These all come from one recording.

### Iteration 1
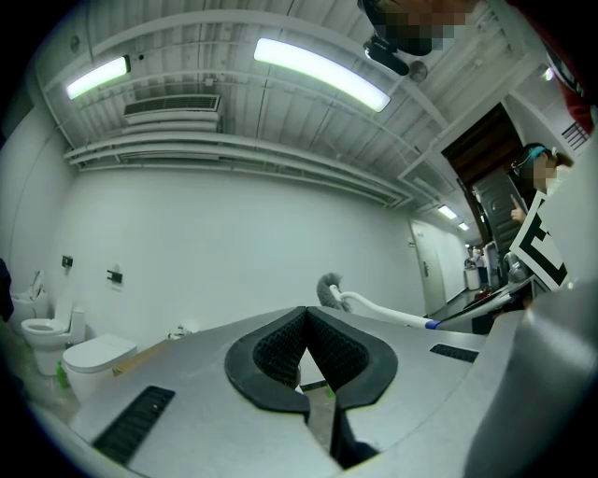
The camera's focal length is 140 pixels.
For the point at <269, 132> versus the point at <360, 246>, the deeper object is the point at <360, 246>.
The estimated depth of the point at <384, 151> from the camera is 167cm.

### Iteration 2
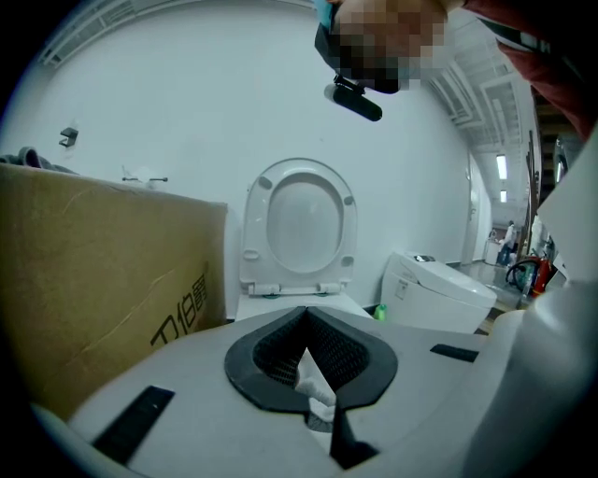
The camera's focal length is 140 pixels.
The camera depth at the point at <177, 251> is 20cm.
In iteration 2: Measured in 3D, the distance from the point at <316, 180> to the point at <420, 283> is 66cm.
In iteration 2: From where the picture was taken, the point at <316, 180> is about 40cm away.
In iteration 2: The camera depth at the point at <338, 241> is 43cm.
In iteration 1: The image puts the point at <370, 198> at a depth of 235cm.
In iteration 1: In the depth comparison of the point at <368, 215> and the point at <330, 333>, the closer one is the point at <330, 333>.
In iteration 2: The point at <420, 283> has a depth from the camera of 53cm.
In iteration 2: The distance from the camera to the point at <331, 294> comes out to 44cm.
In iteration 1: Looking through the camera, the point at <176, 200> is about 122cm away.
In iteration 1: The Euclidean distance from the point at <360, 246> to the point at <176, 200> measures 232cm.
